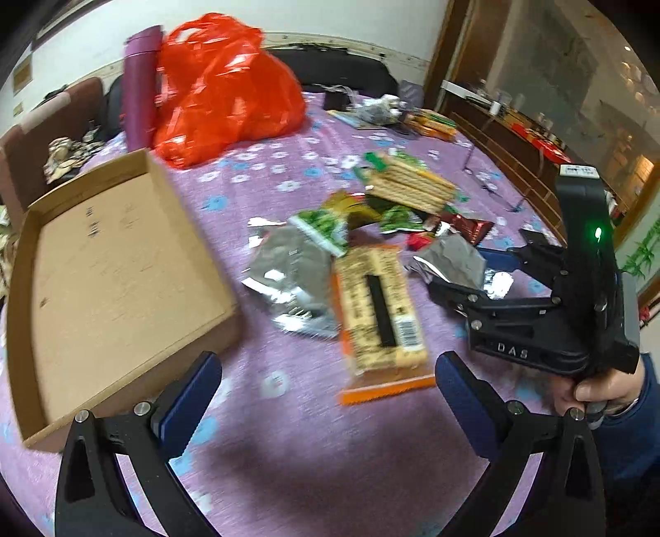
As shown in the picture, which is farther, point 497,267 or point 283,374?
point 497,267

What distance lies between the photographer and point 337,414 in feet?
0.465

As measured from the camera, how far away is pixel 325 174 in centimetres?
30.2

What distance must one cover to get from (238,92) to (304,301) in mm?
302

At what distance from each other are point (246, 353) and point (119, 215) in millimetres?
219

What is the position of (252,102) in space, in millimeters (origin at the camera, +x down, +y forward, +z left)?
(-247, 283, 108)

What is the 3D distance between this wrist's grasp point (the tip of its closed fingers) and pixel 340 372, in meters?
0.041

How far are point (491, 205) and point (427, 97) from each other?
4.928ft

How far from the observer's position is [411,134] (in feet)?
1.572

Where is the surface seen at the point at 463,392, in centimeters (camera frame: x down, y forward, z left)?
(4.2, 7.7, -4.9)

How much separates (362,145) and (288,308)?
32.9 centimetres

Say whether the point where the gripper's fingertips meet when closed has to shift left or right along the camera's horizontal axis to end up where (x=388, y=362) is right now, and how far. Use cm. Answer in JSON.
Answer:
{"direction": "right", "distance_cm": 3.7}

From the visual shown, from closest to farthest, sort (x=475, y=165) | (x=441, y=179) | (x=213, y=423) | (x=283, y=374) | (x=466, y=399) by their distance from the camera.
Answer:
(x=466, y=399), (x=213, y=423), (x=283, y=374), (x=441, y=179), (x=475, y=165)

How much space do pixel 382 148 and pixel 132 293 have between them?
15.94 inches

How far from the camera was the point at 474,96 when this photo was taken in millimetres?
921

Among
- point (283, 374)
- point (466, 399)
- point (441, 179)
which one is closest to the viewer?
point (466, 399)

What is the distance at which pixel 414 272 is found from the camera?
0.742 feet

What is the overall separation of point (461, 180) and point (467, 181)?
0.016 m

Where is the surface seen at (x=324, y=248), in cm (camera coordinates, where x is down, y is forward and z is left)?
(-2.3, 19.2, 0.3)

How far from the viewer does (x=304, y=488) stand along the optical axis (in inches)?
4.29

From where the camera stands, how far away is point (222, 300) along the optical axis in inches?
5.96

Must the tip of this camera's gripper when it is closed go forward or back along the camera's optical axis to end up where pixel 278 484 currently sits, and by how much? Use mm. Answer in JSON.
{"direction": "back", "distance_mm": 22}

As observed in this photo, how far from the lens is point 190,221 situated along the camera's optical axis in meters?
0.172

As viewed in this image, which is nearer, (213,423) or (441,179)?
(213,423)

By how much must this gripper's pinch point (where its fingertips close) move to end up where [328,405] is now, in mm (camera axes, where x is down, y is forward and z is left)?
(45, 14, 0)

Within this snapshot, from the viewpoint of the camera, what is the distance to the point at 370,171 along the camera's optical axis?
0.227 m

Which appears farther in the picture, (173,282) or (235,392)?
(173,282)
